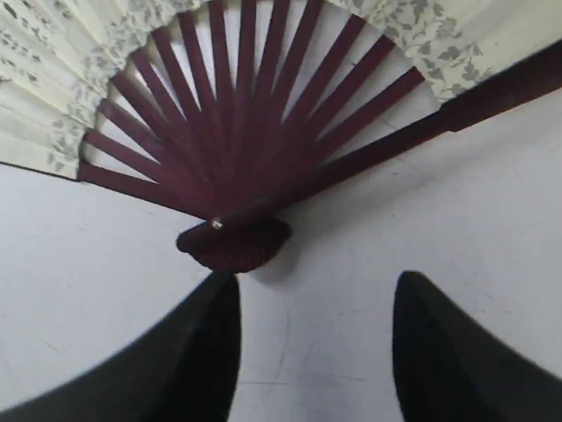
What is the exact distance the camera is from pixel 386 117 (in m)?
0.23

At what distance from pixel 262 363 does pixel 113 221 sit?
0.12 metres

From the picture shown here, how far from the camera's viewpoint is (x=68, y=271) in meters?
0.33

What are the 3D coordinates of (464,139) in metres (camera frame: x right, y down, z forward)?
(0.078, -0.031, 0.223)

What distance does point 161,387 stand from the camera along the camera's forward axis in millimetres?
72

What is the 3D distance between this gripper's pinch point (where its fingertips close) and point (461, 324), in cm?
3.9

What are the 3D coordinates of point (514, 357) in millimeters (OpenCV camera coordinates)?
(35, 22, 80)

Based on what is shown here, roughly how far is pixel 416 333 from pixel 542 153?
145 mm

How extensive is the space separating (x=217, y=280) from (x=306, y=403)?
0.574 feet

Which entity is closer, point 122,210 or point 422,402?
point 422,402

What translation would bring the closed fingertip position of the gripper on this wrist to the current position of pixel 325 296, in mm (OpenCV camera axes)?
(14, 18, 135)

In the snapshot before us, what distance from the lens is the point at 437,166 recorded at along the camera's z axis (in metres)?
0.23

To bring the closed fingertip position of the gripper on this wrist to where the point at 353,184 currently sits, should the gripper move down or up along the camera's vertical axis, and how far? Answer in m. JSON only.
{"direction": "up", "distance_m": 0.035}

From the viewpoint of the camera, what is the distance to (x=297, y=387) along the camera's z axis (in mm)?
267

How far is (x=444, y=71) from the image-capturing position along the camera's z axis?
0.21 metres

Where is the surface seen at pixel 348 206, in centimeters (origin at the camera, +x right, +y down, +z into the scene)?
(3.2, -0.2, 24.9)

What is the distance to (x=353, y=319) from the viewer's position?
252 mm

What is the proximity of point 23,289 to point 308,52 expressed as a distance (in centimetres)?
23.4

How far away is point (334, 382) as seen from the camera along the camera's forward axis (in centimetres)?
25.8

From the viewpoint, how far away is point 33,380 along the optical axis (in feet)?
1.14

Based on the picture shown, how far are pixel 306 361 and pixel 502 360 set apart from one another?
0.19m

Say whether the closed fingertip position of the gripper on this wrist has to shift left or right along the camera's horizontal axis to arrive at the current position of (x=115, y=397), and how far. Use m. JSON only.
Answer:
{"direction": "left", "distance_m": 0.028}

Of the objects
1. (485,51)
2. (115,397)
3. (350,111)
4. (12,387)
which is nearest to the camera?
(115,397)

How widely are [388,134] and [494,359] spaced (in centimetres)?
15.3

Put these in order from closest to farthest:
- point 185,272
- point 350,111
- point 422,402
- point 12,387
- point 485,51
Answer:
point 422,402 < point 485,51 < point 350,111 < point 185,272 < point 12,387

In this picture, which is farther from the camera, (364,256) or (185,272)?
(185,272)

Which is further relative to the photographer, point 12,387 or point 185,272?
point 12,387
